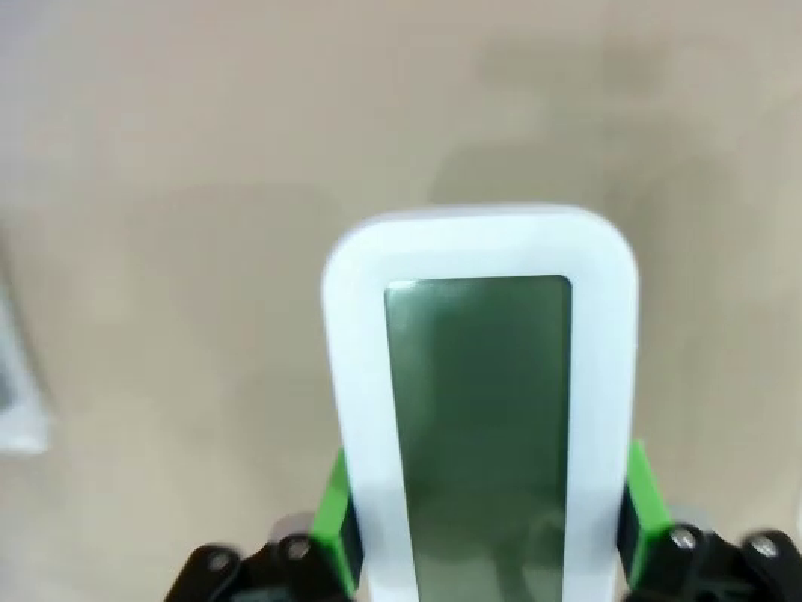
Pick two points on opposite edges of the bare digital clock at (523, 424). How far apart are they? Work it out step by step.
Actual span ≈ 6.0 cm
Edge pixels: (342, 430), (628, 422)
Span in pixels = sqrt((628 - 342)^2 + (430 - 422)^2) = 286 px
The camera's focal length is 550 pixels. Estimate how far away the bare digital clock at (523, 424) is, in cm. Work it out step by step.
Depth = focal length * actual span / span in pixels = 550 * 6.0 / 286 = 11.5 cm
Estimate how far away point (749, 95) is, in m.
0.230
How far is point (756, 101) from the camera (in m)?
0.231
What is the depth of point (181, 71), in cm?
22.7
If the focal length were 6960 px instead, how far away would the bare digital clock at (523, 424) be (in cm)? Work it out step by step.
Depth = focal length * actual span / span in pixels = 6960 * 6.0 / 286 = 146.0 cm
